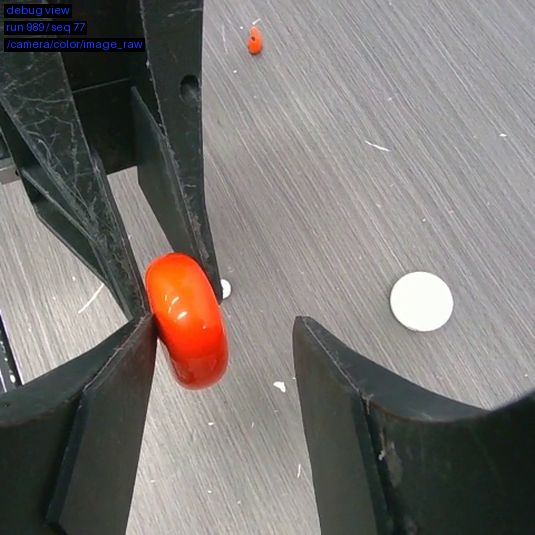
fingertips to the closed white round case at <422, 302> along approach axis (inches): 5.0
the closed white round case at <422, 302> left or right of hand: right
